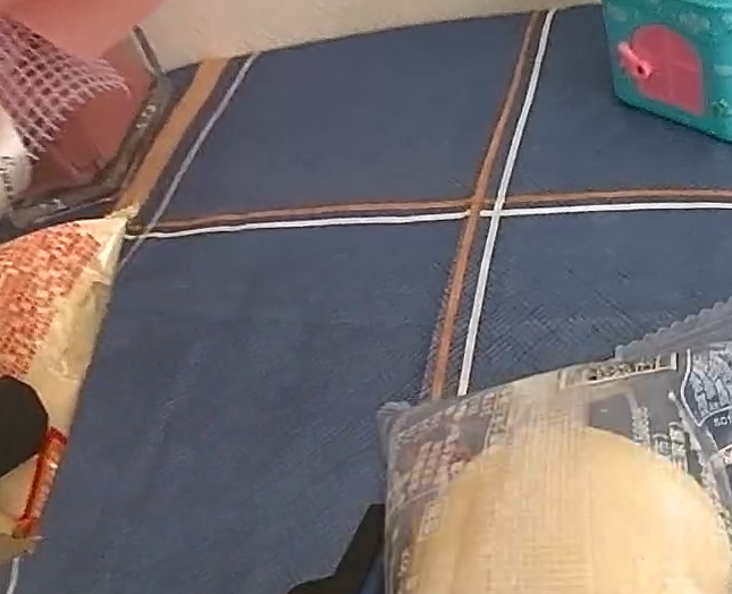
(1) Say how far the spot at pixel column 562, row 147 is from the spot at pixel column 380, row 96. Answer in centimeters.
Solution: 11.4
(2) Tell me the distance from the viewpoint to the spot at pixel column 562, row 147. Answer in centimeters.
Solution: 29.4
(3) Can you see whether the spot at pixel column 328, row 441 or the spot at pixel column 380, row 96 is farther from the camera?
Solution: spot at pixel column 380, row 96
